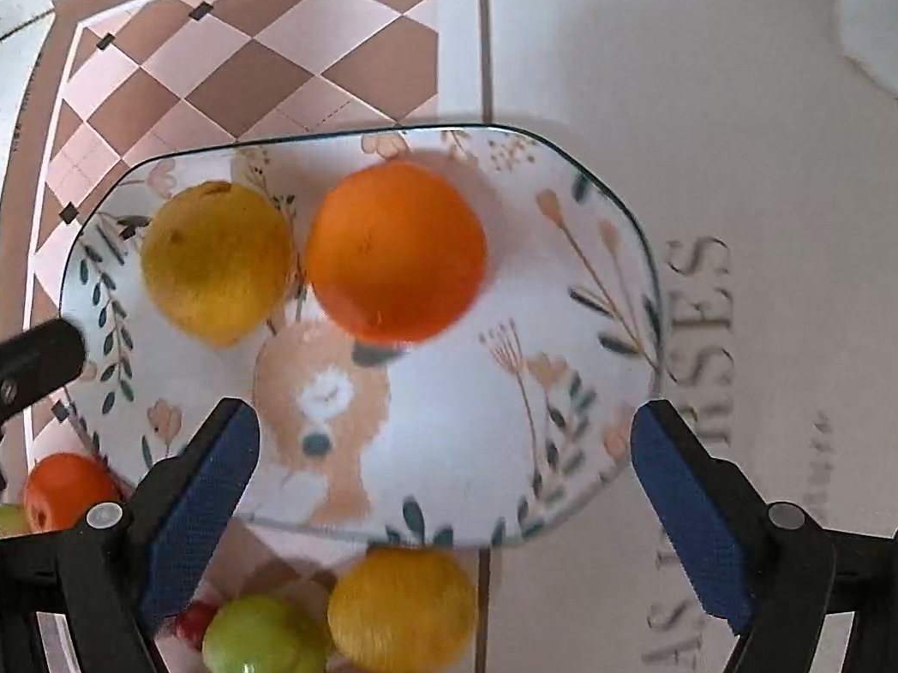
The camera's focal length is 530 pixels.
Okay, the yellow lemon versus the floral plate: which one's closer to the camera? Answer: yellow lemon
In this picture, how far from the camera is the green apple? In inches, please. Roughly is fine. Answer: 6
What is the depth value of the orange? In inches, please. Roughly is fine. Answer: 6
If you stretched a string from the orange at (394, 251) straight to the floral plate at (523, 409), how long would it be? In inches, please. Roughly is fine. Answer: 3
